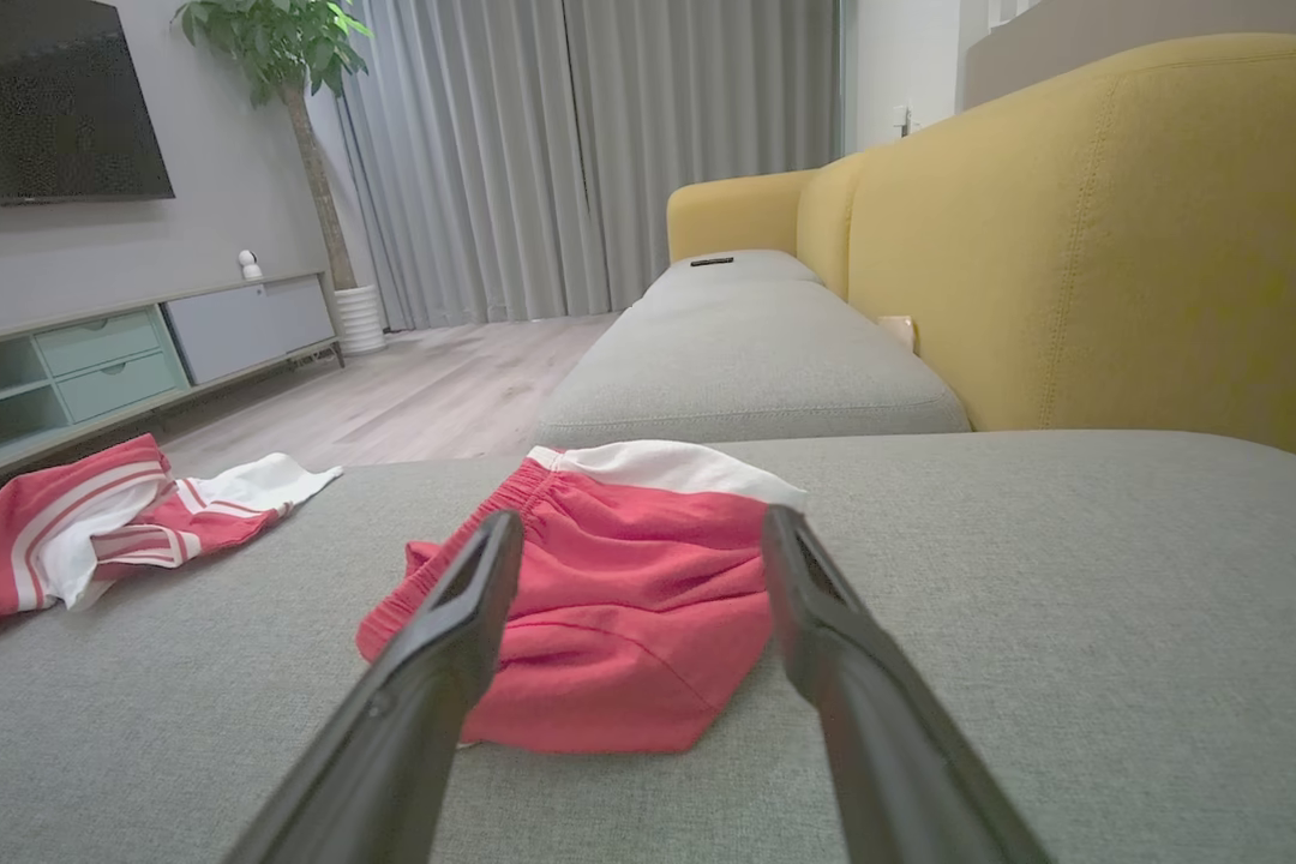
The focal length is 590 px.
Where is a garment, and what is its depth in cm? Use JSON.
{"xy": [640, 610], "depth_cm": 22.7}
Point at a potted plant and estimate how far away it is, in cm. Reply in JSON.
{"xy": [282, 37], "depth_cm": 280.4}
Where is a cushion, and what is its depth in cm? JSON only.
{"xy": [1126, 583], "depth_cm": 28.0}
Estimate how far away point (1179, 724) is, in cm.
21.0
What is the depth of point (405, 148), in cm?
378.0
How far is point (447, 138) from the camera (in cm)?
372.4
